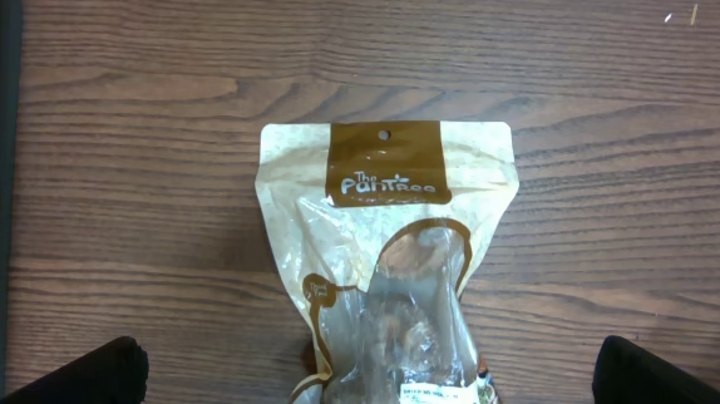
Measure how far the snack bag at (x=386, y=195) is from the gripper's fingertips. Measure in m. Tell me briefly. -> I estimate 0.141 meters.
